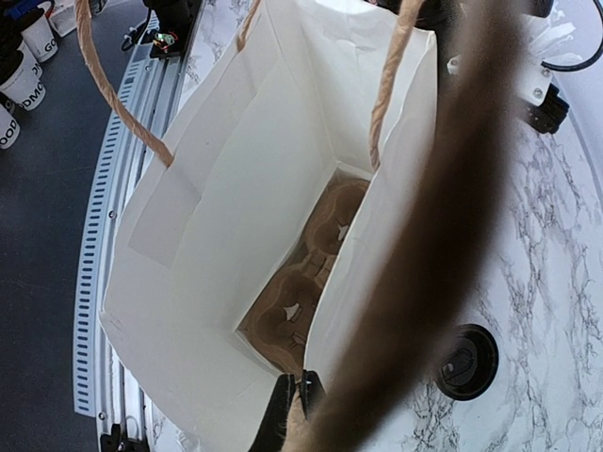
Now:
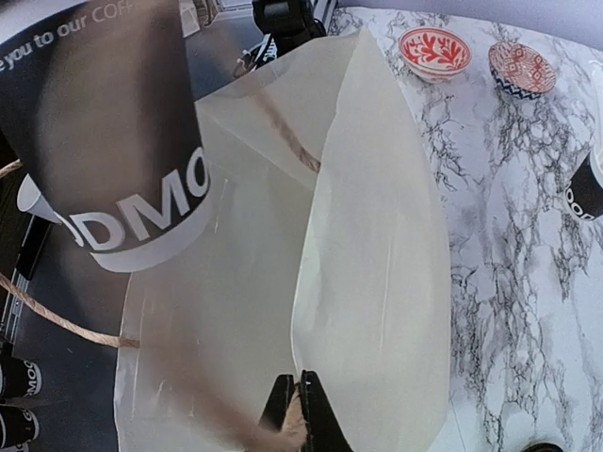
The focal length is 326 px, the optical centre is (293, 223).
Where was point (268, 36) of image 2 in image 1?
[152, 12]
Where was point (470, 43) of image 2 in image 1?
out of view
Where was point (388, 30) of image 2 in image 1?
out of view
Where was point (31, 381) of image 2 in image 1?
out of view
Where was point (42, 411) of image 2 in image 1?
out of view
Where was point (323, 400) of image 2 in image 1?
on the gripper
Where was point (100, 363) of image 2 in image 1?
[25, 336]
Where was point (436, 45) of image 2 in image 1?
out of view
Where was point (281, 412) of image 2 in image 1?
on the gripper
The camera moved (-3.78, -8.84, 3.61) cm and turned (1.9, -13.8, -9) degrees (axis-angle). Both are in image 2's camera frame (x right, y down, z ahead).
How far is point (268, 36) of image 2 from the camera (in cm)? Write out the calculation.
Match in image 1: (152, 12)
Lens distortion: too large to triangulate
Depth ≈ 58.3 cm
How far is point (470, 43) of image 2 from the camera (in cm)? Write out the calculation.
Match in image 1: out of view, so can't triangulate
Depth ≈ 47.7 cm
